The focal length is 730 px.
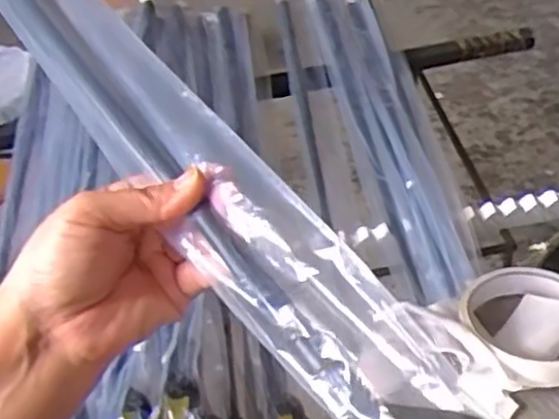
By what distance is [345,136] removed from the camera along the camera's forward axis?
43.19 inches

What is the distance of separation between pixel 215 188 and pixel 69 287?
0.08 metres

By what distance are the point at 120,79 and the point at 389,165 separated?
0.65m

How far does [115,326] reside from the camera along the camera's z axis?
0.34 m

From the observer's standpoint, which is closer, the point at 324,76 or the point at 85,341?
the point at 85,341

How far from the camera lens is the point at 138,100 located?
0.39 m

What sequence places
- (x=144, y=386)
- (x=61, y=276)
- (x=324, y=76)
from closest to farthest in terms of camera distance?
(x=61, y=276)
(x=144, y=386)
(x=324, y=76)

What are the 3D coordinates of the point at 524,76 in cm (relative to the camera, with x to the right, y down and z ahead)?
(76.2, -41.3, 226.1)

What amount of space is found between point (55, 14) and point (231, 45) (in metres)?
0.87

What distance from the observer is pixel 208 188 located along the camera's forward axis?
33.2 cm

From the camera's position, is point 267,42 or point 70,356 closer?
point 70,356

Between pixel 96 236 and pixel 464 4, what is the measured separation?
93.07 inches

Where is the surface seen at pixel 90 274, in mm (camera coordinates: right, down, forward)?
(-81, 29, 328)

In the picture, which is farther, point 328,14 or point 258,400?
point 328,14

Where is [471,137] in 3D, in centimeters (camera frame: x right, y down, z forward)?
(52.2, -19.5, 197.3)

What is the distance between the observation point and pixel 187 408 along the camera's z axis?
2.090 ft

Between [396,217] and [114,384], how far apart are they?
1.326ft

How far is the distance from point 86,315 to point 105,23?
0.615 feet

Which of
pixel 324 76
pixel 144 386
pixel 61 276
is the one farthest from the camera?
pixel 324 76

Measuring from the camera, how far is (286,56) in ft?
4.05

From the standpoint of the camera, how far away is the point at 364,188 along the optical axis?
3.194 feet

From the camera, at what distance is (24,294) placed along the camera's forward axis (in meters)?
0.33

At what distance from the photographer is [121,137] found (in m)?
0.38
